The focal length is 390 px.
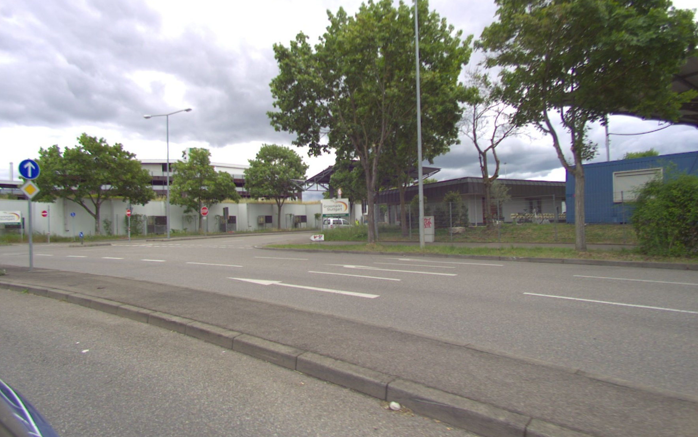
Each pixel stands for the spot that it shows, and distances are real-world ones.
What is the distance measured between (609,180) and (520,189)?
11.5m

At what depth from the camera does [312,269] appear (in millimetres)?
11739

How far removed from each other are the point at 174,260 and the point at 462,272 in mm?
12300

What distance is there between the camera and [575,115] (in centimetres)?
1368

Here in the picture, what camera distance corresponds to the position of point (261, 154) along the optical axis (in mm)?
59331

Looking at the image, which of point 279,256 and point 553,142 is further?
point 279,256

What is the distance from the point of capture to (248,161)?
5778cm

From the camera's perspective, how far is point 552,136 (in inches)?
554

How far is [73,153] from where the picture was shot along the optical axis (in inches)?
1498

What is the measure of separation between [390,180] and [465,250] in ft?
51.8

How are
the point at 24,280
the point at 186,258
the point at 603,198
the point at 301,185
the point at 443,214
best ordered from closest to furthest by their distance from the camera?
1. the point at 24,280
2. the point at 186,258
3. the point at 603,198
4. the point at 443,214
5. the point at 301,185

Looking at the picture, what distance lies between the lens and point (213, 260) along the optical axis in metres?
16.2

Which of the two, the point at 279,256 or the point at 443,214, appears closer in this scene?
the point at 279,256

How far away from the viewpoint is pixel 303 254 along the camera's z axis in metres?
19.5

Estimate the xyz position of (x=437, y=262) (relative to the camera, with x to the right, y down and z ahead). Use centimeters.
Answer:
(305, 149, 1374)

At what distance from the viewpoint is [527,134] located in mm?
21393

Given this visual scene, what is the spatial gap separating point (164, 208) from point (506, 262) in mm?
45875

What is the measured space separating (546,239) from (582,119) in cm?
623

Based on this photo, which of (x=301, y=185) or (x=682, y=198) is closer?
(x=682, y=198)

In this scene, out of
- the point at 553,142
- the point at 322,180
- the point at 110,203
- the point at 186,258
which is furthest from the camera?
the point at 322,180

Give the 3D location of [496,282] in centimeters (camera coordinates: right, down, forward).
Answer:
(313, 131, 847)

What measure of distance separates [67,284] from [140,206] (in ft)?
140

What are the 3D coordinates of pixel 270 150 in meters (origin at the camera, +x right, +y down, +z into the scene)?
(-11.53, -9.78, 57.23)
